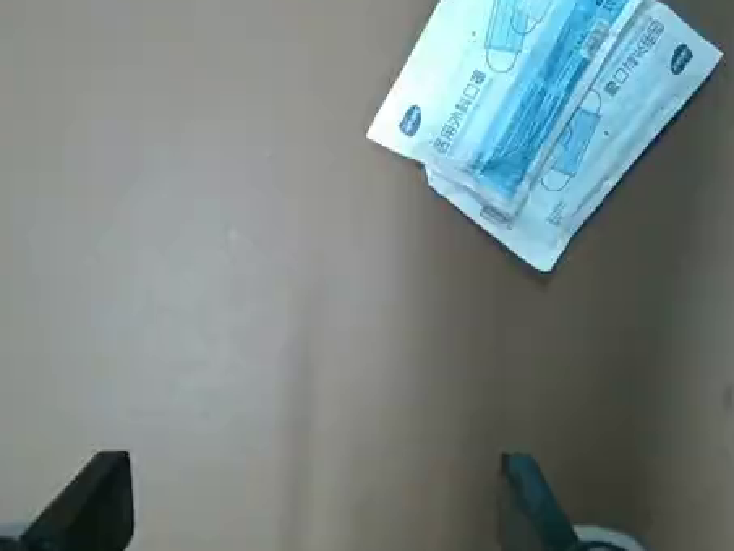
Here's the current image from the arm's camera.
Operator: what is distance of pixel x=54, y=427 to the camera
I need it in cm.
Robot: Roughly 59.6 centimeters from the viewpoint.
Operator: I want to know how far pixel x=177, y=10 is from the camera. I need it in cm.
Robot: It's roughly 52.3 centimeters from the lens.
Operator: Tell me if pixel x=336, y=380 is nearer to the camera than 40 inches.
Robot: Yes.
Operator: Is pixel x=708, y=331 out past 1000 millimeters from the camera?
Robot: No.
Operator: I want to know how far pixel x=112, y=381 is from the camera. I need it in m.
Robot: Looks like 0.589 meters.
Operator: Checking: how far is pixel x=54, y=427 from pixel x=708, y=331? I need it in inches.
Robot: Close to 24.9 inches.
